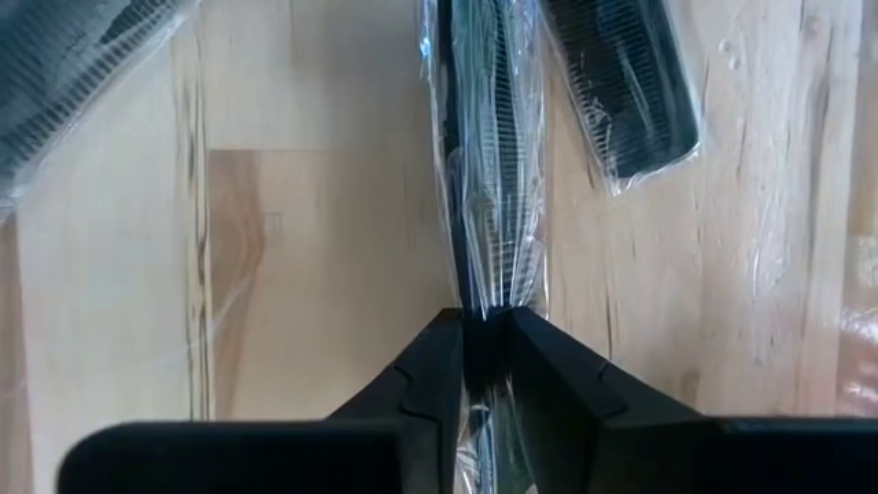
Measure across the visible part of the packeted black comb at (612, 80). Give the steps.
Real size ~ 2.6 cm
Endpoints: (572, 93), (679, 60)
Size in pixels = sqrt((679 - 572)**2 + (93 - 60)**2) = 112 px
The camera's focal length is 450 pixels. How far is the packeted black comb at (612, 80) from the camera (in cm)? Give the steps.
Distance = focal length * real size / size in pixels = 450 * 2.6 / 112 = 10.4 cm
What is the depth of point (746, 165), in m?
0.111
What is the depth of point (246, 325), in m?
0.097
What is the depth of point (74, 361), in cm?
9.4
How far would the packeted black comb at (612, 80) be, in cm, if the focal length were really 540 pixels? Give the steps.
Distance = focal length * real size / size in pixels = 540 * 2.6 / 112 = 12.5 cm
